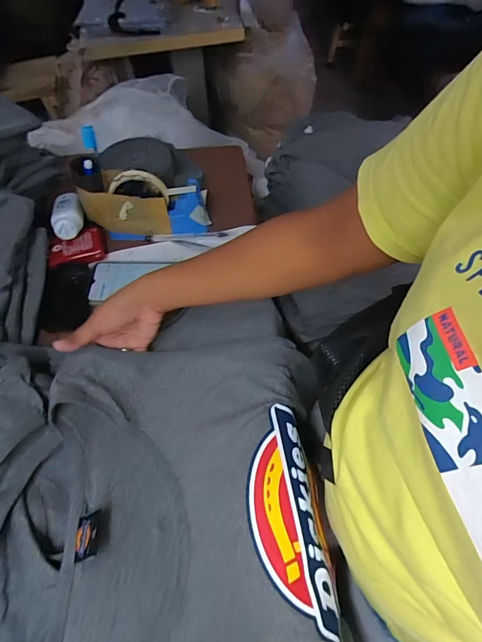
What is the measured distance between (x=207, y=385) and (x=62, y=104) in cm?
171.7

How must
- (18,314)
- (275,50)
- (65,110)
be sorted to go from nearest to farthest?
(18,314) → (275,50) → (65,110)

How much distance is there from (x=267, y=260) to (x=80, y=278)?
0.320 meters

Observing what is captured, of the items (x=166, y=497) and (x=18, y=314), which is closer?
(x=166, y=497)

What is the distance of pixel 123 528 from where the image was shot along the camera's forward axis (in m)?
0.371

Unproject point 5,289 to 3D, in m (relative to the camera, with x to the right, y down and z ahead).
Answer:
(-0.312, -0.042, 0.479)

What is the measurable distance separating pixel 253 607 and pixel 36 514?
9.45 inches

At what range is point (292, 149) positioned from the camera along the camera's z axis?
72.9cm

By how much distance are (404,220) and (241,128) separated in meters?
1.244

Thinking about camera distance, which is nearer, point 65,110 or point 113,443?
point 113,443

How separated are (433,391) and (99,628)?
13.59 inches

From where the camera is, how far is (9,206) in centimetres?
49.7

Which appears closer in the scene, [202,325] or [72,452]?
[72,452]

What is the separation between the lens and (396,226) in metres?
0.272

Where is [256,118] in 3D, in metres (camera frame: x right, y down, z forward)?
(0.056, -0.716, 1.277)

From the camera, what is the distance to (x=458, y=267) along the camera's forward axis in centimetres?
19.9

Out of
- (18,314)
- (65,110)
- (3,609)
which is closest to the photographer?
(3,609)

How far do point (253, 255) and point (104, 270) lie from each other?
0.285 metres

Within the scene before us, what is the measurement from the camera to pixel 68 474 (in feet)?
1.333

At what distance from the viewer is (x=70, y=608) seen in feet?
1.049

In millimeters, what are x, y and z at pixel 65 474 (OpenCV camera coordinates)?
(-198, 173, 408)

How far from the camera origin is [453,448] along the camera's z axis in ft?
0.593

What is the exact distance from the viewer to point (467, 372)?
182 mm
